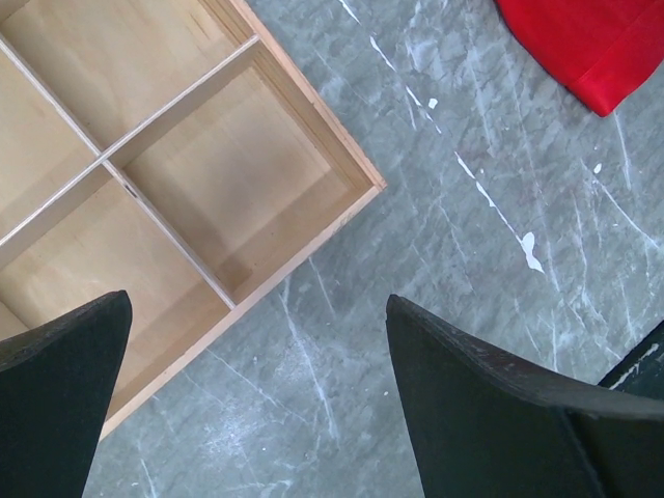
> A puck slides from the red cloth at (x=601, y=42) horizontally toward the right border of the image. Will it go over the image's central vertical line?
No.
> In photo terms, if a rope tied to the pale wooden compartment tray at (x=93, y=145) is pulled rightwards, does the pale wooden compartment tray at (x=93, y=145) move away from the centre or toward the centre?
Toward the centre.
